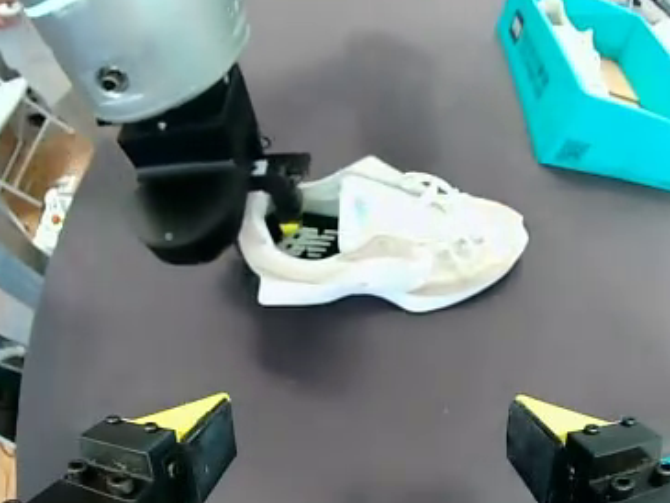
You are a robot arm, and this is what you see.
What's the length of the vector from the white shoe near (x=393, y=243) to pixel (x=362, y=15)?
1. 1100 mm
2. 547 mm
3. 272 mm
2
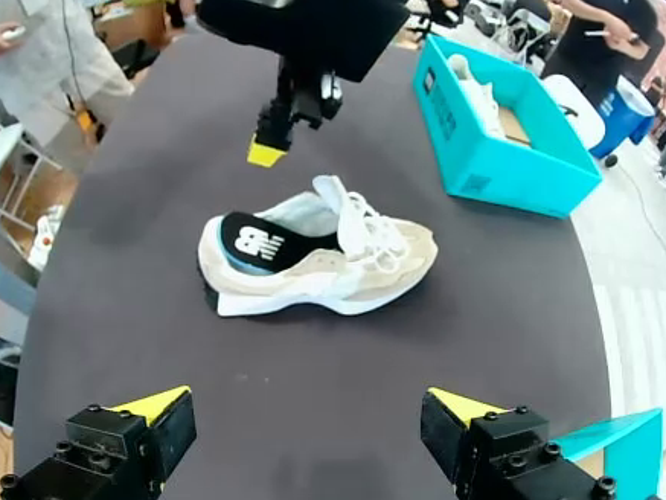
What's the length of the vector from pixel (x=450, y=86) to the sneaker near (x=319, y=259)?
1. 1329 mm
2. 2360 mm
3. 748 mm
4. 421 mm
4
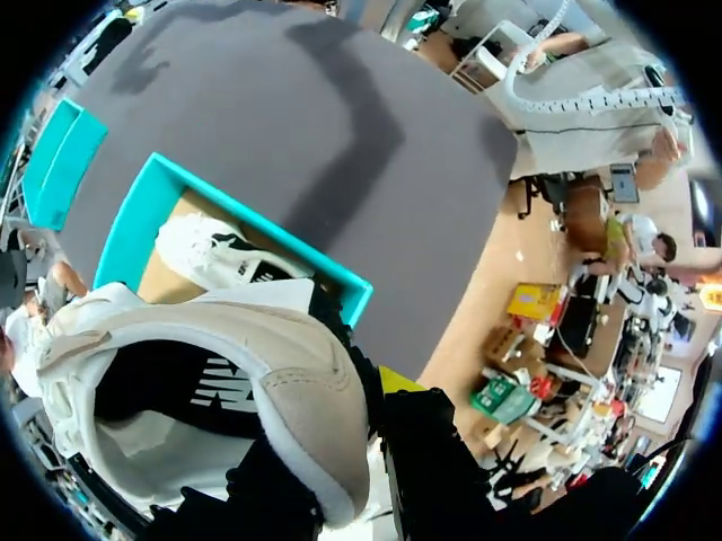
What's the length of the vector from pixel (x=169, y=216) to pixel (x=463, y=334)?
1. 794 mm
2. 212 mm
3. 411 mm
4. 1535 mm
4
